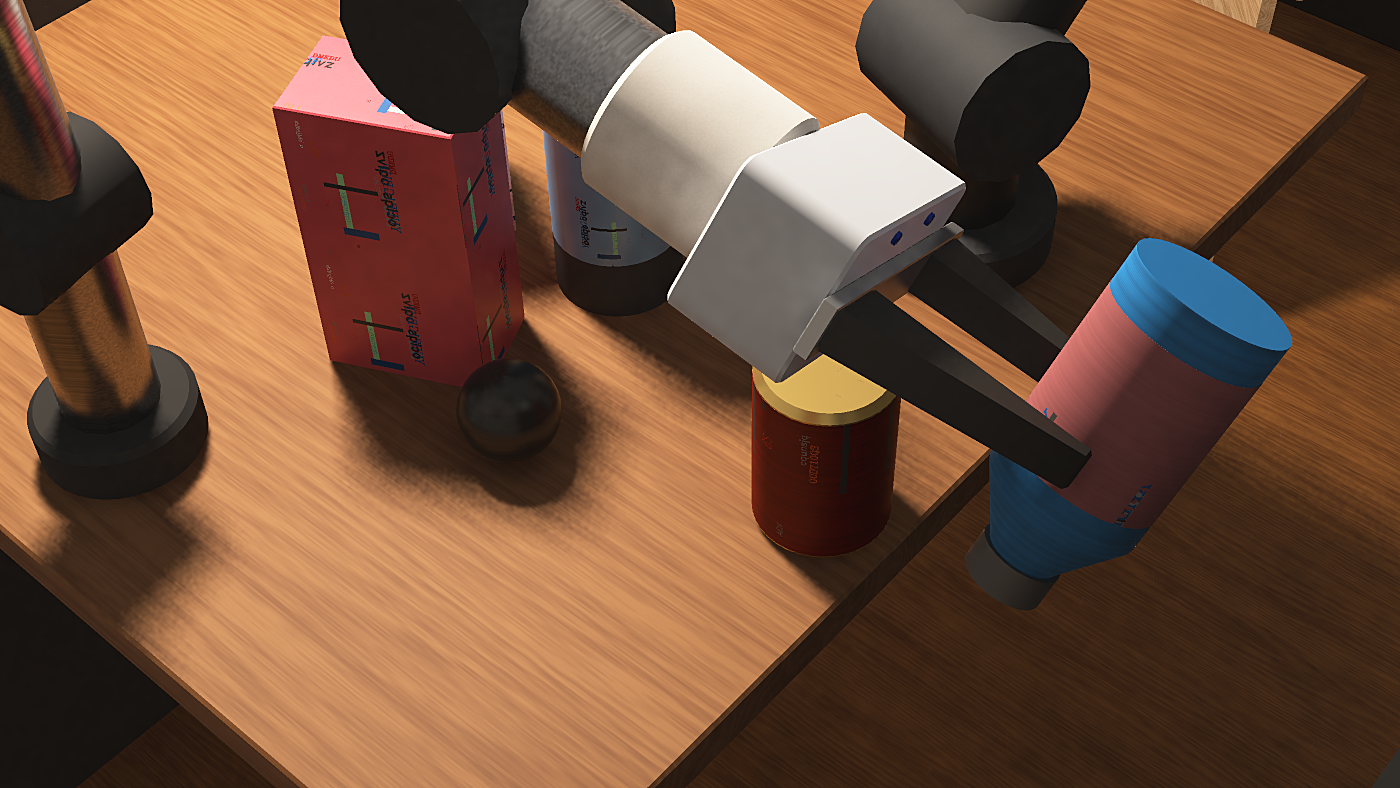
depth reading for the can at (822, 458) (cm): 92.1
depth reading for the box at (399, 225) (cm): 98.8
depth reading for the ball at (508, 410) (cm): 99.1
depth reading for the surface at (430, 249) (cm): 99.5
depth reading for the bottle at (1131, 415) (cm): 58.7
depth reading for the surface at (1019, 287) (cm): 111.9
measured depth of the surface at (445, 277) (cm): 100.7
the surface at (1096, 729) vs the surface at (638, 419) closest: surface at (638, 419)
